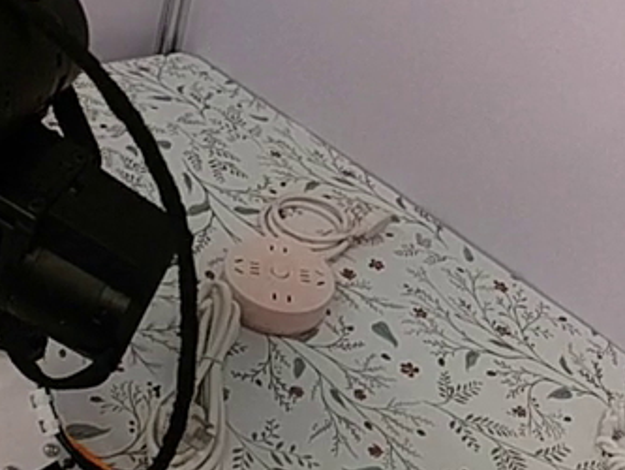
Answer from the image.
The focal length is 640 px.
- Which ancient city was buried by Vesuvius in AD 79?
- Pompeii was buried by the eruption of Vesuvius in AD 79.
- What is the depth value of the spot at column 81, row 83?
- The estimated depth of the spot at column 81, row 83 from the camera is 80.1 centimetres.
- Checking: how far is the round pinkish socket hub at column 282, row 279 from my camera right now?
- From where the picture was taken, the round pinkish socket hub at column 282, row 279 is about 55.6 centimetres away.
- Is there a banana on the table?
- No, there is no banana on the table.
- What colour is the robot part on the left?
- The robot part on the left is black.
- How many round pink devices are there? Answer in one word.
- One
